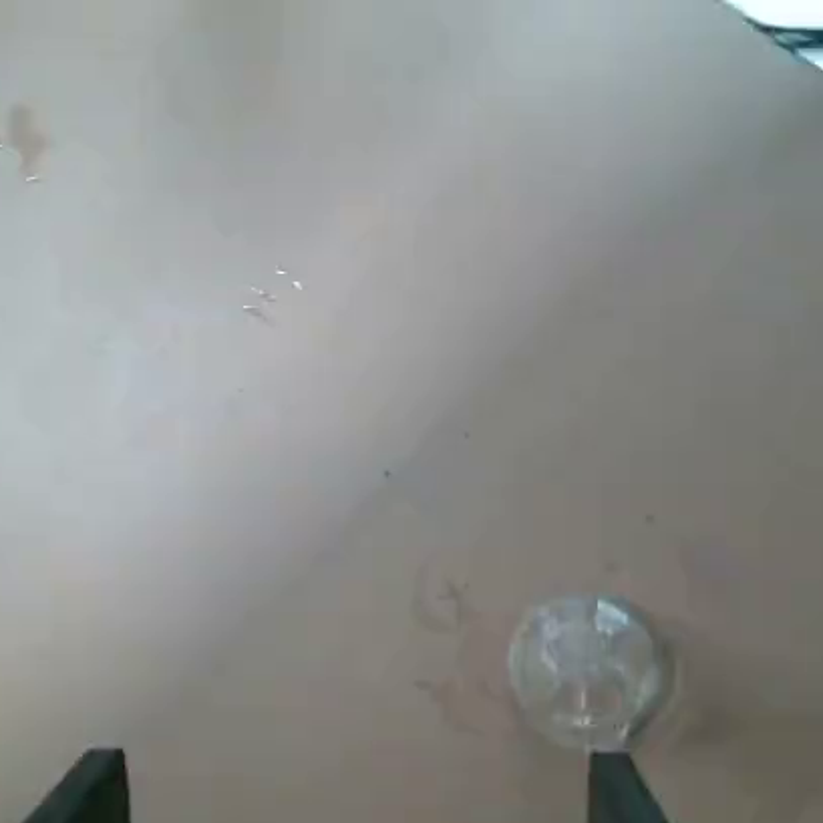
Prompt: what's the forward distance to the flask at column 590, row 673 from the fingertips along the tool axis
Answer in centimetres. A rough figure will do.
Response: 30 cm along the approach axis.

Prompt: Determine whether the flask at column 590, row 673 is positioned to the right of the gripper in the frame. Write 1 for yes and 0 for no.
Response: 1

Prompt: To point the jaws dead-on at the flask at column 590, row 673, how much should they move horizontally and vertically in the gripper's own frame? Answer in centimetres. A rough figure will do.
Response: It's 12 cm right and 9 cm down in the gripper's frame.

